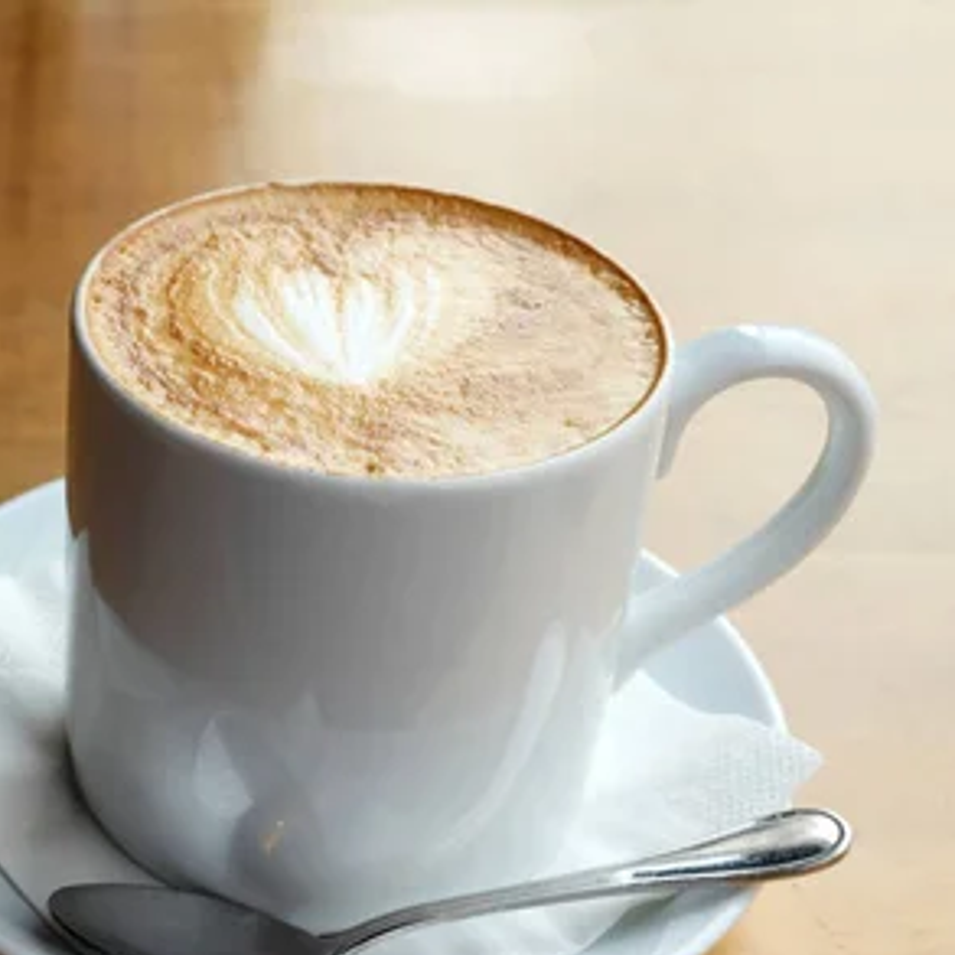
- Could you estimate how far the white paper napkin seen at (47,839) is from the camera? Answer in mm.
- Approximately 459 mm.
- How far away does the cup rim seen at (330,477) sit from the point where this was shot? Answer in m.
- 0.41 m or so.
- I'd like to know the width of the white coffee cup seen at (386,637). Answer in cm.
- I'd say 12 cm.
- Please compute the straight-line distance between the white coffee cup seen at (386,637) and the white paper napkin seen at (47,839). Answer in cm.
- Straight line: 7 cm.
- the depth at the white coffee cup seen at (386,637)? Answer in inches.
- Depth: 17 in.
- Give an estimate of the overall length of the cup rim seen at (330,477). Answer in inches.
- 3 in or so.
